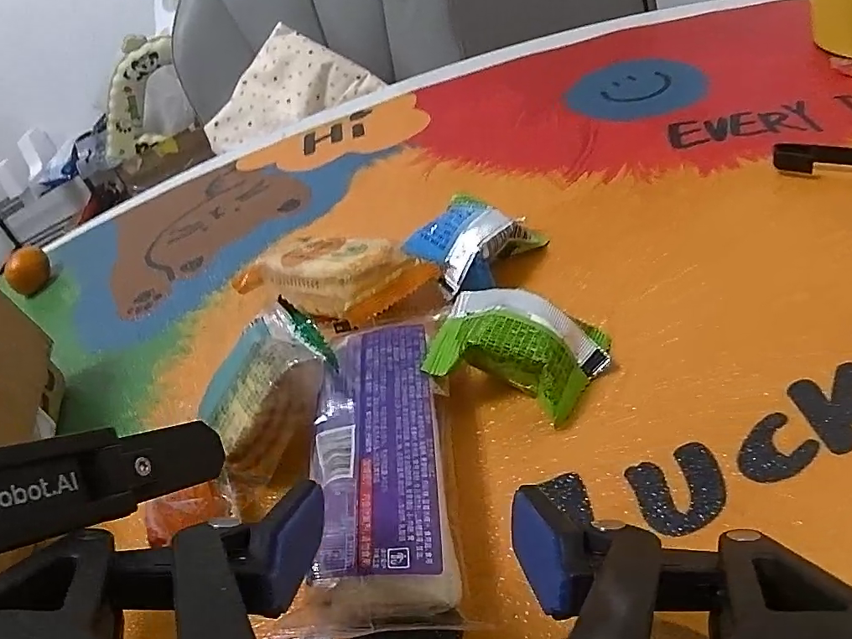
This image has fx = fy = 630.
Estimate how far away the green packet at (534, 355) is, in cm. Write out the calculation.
Physical size ≈ 5.7 cm
Opposite edges: (445, 319), (591, 378)
Size in the image = sqrt((591 - 445)^2 + (378 - 319)^2) = 157 px
Distance from the camera = focal length * physical size / size in the image = 630 * 5.7 / 157 = 22.9 cm
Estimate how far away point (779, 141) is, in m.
0.278
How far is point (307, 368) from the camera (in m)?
0.216
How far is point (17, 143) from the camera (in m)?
1.834
